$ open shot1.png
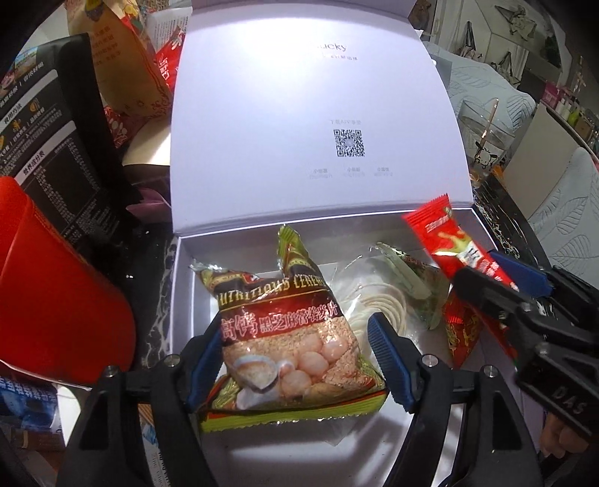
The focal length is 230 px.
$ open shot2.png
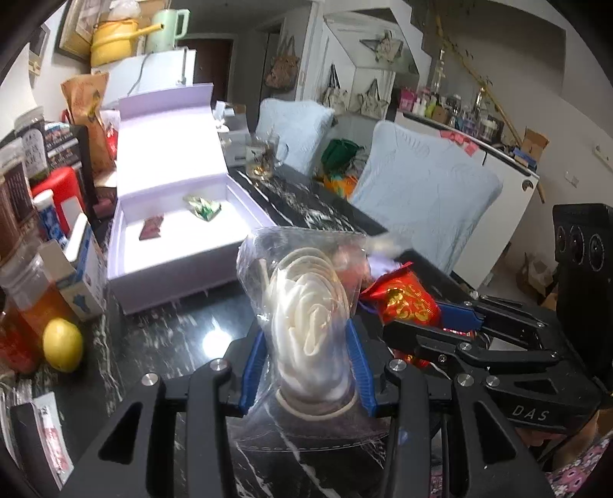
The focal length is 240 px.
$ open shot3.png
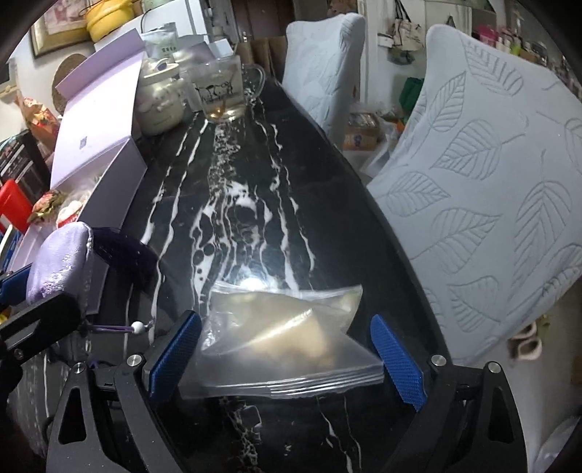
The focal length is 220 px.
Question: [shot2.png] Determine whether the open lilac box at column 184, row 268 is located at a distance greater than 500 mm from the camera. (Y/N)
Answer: N

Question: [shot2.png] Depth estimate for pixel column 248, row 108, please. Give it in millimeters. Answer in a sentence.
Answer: The estimated depth of pixel column 248, row 108 from the camera is 2841 mm.

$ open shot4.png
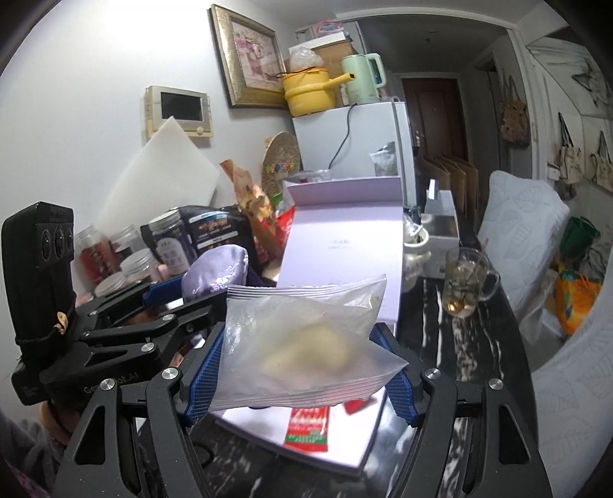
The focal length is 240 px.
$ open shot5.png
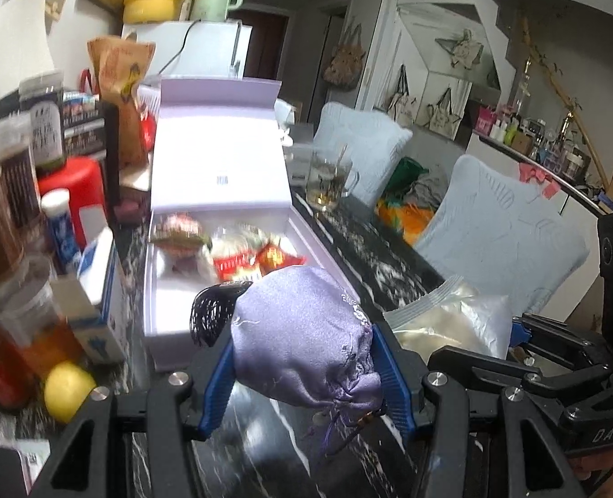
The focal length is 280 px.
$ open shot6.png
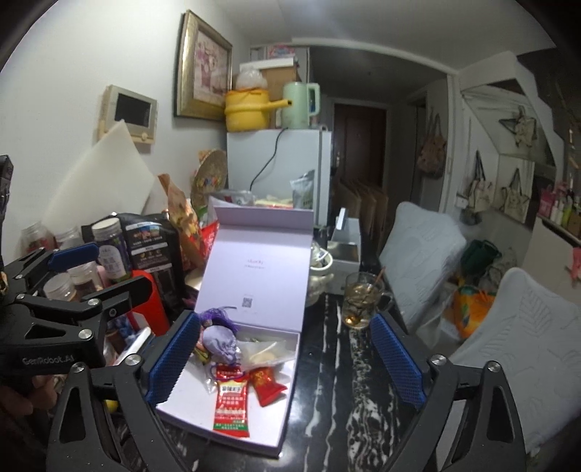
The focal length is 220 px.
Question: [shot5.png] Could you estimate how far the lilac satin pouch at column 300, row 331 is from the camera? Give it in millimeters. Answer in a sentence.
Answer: The scene depth at the lilac satin pouch at column 300, row 331 is 100 mm.

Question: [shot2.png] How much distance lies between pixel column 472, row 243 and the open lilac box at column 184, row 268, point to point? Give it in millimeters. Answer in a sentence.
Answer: The segment joining pixel column 472, row 243 and the open lilac box at column 184, row 268 has a length of 1723 mm.

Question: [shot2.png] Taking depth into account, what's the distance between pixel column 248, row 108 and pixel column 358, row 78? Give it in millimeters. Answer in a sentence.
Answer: Going straight from pixel column 248, row 108 to pixel column 358, row 78 covers 1708 mm.

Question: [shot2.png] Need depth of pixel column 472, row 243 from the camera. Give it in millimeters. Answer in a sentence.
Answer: The estimated depth of pixel column 472, row 243 from the camera is 1348 mm.

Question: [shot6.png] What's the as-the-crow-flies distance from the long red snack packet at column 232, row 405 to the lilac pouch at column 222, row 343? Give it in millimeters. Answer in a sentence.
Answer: The long red snack packet at column 232, row 405 and the lilac pouch at column 222, row 343 are 108 mm apart.

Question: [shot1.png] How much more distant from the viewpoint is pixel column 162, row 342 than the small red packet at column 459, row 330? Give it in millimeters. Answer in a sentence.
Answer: The additional distance from the camera to pixel column 162, row 342, beyond the small red packet at column 459, row 330, is 26 mm.

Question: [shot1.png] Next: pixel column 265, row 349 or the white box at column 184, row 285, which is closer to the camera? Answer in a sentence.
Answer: Comparing how far pixel column 265, row 349 and the white box at column 184, row 285 are from the camera, the nearer is pixel column 265, row 349.

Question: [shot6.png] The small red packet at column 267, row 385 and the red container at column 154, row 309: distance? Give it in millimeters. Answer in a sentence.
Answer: Between the small red packet at column 267, row 385 and the red container at column 154, row 309, the distance is 255 mm.

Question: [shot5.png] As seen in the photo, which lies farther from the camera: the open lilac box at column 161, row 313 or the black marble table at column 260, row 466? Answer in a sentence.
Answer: Of the open lilac box at column 161, row 313 and the black marble table at column 260, row 466, the camera is farther from the open lilac box.

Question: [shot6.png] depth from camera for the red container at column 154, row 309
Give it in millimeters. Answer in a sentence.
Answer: Measured from the camera, the red container at column 154, row 309 is 372 mm away.

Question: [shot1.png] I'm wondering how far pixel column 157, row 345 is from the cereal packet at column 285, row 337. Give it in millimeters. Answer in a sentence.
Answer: Measured in 3D, the distance from the cereal packet at column 285, row 337 to pixel column 157, row 345 is 126 mm.

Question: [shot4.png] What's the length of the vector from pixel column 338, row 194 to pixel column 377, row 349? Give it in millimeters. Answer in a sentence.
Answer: The vector from pixel column 338, row 194 to pixel column 377, row 349 has a length of 391 mm.

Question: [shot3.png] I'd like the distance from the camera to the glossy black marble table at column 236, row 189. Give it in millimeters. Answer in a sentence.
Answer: The distance from the camera to the glossy black marble table at column 236, row 189 is 202 mm.

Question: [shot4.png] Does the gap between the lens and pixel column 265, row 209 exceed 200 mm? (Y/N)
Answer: Y

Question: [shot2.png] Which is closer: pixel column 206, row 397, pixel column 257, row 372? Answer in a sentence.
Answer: Of pixel column 206, row 397 and pixel column 257, row 372, the one in front from the camera's view is pixel column 206, row 397.

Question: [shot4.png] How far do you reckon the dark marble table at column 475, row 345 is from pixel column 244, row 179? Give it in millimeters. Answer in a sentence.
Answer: Pixel column 244, row 179 lies at a distance from the dark marble table at column 475, row 345 of about 498 mm.

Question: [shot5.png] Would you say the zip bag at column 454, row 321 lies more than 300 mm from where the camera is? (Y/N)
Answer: N

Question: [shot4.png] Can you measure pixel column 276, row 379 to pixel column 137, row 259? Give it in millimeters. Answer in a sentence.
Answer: The 3D distance between pixel column 276, row 379 and pixel column 137, row 259 comes to 317 mm.

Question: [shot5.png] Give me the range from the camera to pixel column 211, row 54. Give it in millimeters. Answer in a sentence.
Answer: From the look of it, pixel column 211, row 54 is 812 mm from the camera.

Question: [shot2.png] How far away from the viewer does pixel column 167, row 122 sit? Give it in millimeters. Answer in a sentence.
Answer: In camera coordinates, pixel column 167, row 122 has a depth of 378 mm.

